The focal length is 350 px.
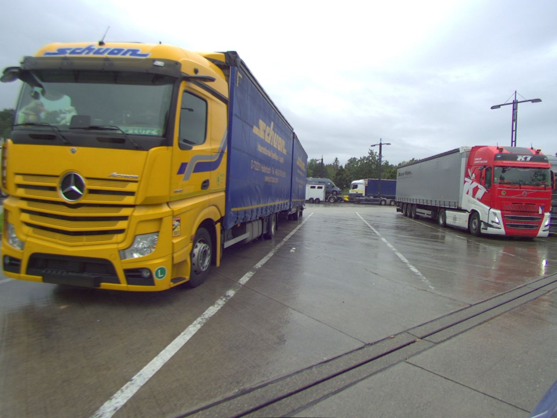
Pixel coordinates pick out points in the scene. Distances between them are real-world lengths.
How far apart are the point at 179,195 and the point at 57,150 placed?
1.59m

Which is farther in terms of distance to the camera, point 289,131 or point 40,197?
point 289,131

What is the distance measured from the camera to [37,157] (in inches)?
180

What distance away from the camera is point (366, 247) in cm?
1013

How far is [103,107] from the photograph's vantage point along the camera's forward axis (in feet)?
19.4

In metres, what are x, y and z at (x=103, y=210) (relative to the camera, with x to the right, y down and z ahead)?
(-2.19, 0.01, 4.45)

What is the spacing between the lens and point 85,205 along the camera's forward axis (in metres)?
4.81

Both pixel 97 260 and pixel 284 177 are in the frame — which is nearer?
pixel 97 260

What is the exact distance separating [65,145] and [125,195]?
3.31 ft

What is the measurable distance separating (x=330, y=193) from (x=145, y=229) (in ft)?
157

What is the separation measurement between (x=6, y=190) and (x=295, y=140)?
11532 mm

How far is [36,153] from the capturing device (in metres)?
4.58

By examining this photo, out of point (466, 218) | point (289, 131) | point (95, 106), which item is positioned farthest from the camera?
point (466, 218)

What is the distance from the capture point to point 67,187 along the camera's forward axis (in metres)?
4.54

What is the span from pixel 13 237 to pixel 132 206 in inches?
68.0

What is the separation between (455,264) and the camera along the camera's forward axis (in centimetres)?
801

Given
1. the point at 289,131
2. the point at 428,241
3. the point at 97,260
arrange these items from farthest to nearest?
the point at 289,131 > the point at 428,241 > the point at 97,260

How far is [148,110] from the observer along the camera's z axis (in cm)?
505

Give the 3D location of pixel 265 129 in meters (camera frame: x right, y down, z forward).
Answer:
(-0.33, -1.99, 9.02)

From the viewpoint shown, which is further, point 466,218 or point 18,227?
point 466,218

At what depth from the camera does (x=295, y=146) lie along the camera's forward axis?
1521cm

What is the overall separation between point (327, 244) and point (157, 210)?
273 inches

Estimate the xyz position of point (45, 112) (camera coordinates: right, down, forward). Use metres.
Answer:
(-3.19, -1.27, 4.88)
